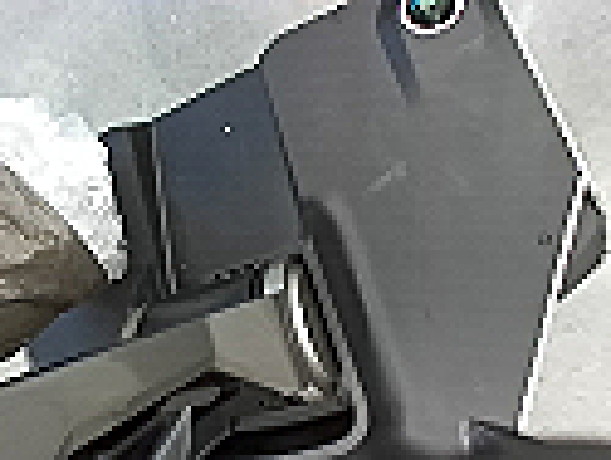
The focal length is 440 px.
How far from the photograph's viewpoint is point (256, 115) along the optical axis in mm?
489

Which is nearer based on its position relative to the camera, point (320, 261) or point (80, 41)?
point (320, 261)

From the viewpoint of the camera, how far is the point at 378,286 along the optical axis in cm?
39.8

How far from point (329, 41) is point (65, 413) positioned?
39.2cm

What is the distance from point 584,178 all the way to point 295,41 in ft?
0.948

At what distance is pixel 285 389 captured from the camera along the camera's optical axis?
32.5 centimetres

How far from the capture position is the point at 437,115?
1.318 ft

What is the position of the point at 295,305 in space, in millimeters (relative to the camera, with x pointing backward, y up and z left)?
(-335, -58, 8)

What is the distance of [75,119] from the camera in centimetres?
43.6

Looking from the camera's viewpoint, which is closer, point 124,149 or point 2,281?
point 2,281

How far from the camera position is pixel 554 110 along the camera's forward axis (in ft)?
1.229

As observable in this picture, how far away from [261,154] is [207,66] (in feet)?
1.248

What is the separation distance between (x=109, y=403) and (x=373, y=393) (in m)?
0.243

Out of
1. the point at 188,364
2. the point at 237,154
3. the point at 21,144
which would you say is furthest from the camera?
the point at 237,154

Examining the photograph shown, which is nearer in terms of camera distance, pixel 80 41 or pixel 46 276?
pixel 46 276

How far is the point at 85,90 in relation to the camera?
0.857 metres

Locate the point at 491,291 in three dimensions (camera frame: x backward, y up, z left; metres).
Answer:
(-0.374, -0.050, -0.150)

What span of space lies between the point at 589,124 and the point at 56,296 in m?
0.660

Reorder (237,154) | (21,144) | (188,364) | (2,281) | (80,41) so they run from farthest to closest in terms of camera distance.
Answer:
(80,41), (237,154), (21,144), (2,281), (188,364)

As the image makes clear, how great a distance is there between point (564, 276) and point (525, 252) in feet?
0.123

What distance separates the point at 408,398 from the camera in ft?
1.244

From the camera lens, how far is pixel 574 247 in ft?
1.206

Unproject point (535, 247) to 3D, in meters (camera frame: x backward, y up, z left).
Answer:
(-0.368, -0.014, -0.182)
